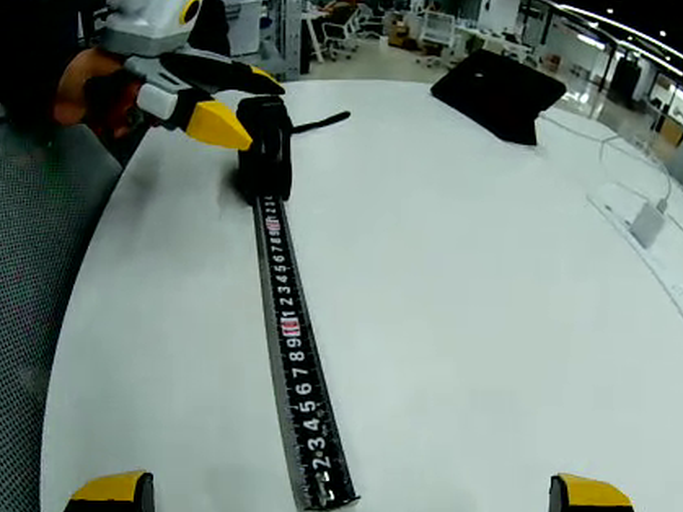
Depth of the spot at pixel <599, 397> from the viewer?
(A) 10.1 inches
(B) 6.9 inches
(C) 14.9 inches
B
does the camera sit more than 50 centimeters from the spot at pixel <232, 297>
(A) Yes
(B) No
B
